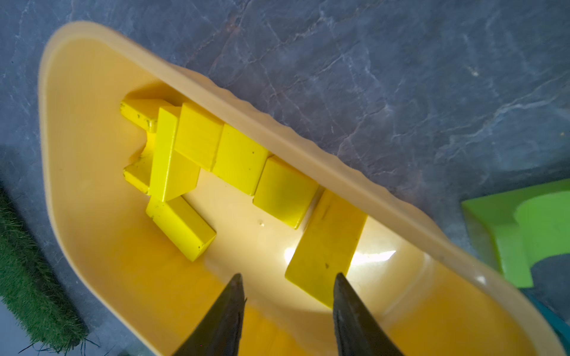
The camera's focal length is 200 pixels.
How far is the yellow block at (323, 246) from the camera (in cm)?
10.4
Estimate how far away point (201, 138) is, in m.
0.113
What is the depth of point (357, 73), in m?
0.109
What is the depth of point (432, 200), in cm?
11.3
